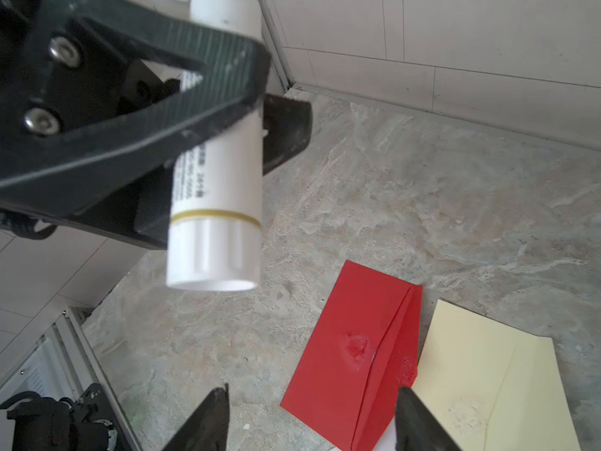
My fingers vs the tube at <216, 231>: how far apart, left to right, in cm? 2.1 centimeters left
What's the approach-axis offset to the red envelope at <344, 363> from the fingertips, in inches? 8.5 inches
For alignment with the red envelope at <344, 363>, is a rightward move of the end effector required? Yes
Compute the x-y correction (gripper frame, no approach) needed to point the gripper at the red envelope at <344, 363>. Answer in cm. 5.8 centimeters right and 22.7 centimeters down
